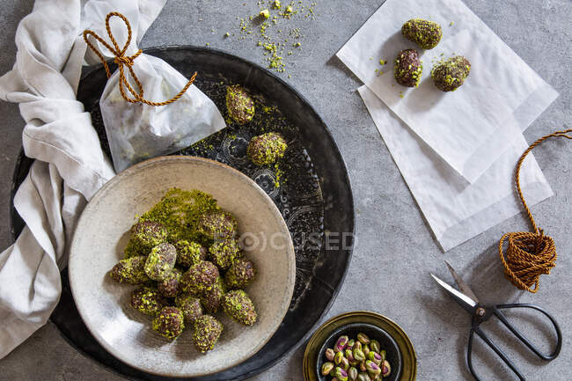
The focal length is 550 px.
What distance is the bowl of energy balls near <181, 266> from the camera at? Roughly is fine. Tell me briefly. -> Roughly 52 cm.
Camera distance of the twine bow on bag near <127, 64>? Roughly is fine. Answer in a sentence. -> I'd estimate 49 cm.
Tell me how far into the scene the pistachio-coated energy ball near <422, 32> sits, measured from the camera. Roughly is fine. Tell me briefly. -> 54 cm.
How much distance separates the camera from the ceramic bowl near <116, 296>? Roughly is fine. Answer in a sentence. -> Its depth is about 51 cm.
